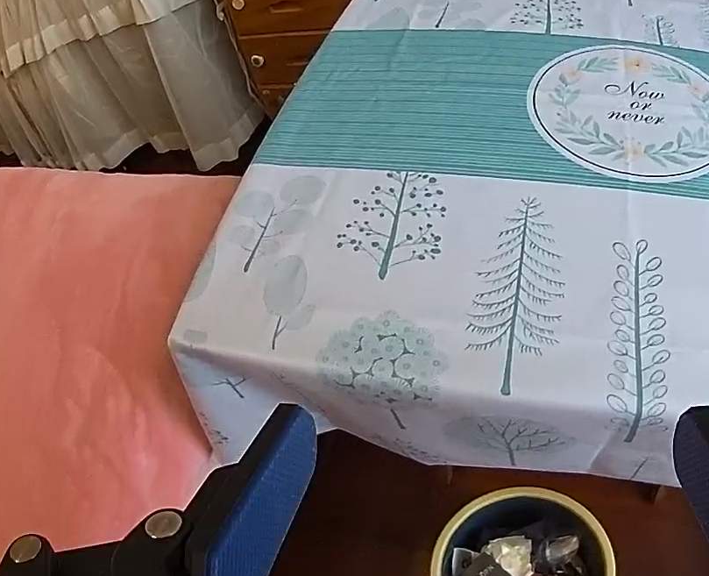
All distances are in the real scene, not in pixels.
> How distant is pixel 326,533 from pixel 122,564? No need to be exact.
95 centimeters.
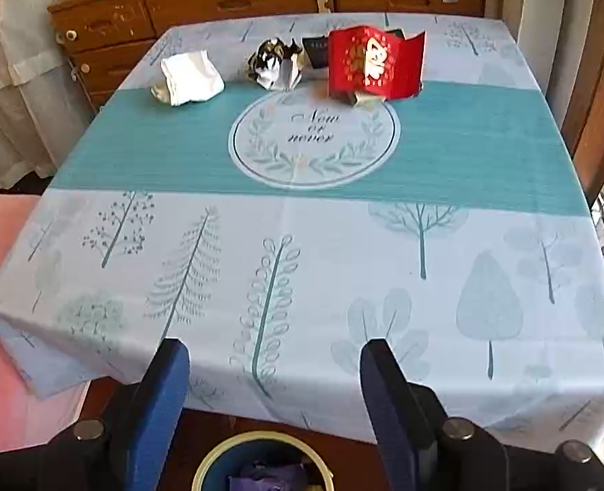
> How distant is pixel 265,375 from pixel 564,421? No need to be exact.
29 centimeters.
